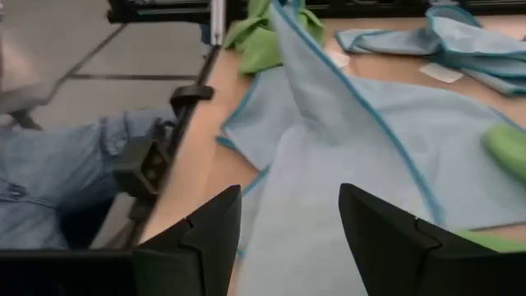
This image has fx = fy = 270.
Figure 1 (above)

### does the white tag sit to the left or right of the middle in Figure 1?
right

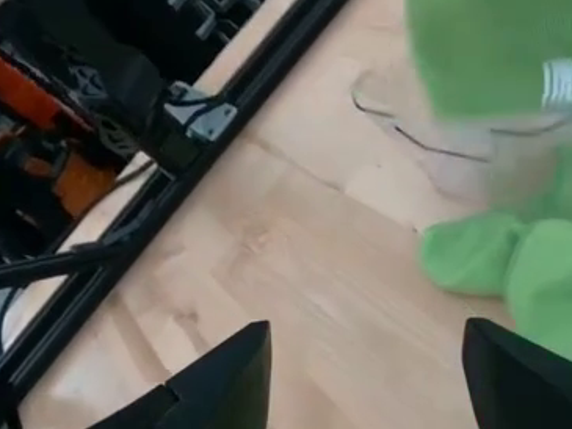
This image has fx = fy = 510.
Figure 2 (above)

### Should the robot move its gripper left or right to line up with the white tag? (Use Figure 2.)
right

